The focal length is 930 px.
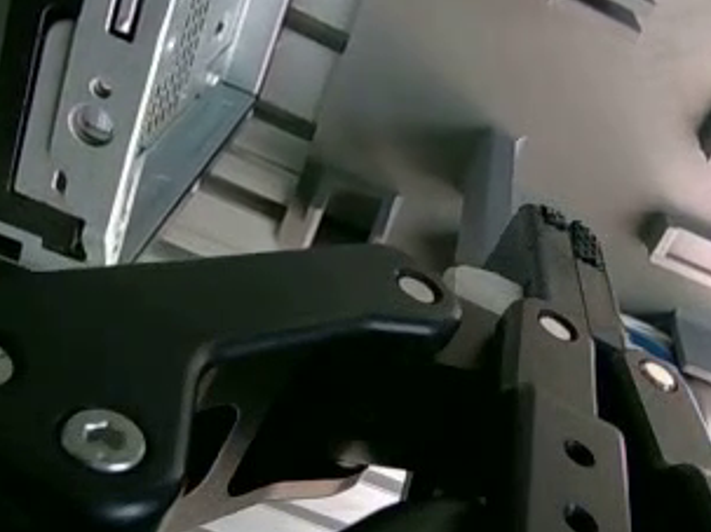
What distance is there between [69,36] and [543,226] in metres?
0.108

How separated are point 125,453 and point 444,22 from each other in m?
0.302

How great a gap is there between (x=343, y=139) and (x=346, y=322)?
0.284 m

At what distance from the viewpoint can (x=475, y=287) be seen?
13.5 cm

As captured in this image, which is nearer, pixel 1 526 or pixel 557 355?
pixel 1 526

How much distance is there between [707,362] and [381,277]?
0.958 feet

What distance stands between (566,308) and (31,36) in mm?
131

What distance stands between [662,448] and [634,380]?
15mm

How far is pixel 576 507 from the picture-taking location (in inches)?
3.30

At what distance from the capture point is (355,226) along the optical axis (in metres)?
0.384

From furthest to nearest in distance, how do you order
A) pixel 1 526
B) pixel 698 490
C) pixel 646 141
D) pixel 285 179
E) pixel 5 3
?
pixel 285 179 > pixel 646 141 > pixel 5 3 > pixel 698 490 > pixel 1 526

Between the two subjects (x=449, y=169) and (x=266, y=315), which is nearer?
(x=266, y=315)

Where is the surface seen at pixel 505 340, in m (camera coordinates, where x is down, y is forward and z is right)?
(0.010, 0.118, 0.019)

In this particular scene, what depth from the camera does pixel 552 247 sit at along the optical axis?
152mm

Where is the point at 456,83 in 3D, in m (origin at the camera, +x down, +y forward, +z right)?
(-0.071, 0.363, 0.040)

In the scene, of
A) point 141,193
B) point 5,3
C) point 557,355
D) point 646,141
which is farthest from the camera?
point 646,141

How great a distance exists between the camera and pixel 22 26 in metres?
0.204

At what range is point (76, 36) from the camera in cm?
20.0

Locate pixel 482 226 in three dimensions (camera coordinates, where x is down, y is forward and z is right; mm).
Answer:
(-13, 305, 42)

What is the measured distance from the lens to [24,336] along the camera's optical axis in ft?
0.276

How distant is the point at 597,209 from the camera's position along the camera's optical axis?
37.7 cm

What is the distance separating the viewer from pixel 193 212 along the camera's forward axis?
414mm

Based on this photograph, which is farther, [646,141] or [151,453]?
[646,141]
